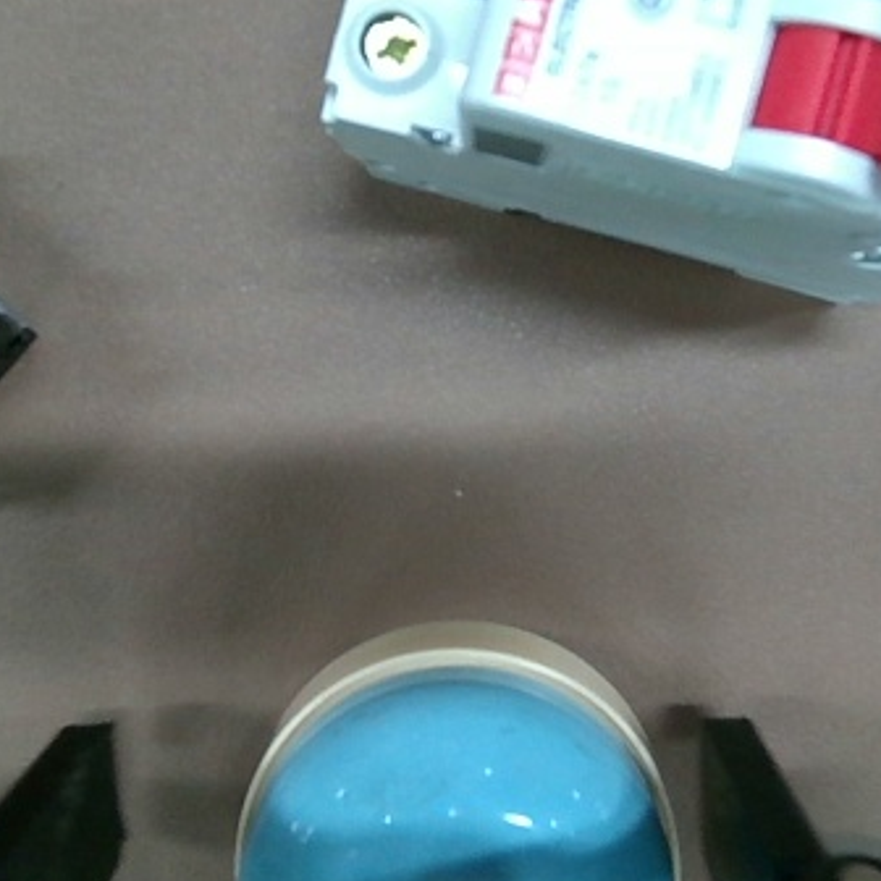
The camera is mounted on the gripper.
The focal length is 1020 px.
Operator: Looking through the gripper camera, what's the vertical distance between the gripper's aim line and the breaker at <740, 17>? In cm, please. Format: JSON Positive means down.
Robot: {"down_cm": -9.8}
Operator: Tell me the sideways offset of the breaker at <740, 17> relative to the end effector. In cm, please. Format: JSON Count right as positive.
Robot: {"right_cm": 3.3}
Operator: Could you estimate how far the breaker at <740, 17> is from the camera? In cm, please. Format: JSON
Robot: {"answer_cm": 8.5}
